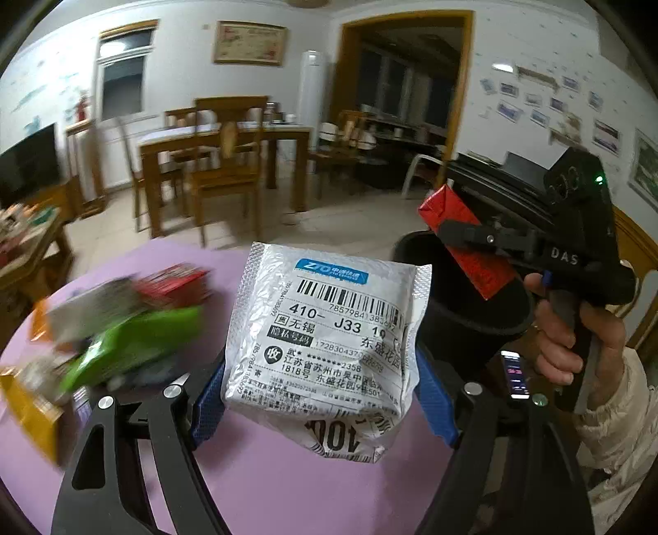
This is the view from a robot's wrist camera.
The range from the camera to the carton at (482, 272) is 15.7 cm.
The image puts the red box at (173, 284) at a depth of 21.9 cm.
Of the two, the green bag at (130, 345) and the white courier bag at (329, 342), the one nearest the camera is the white courier bag.
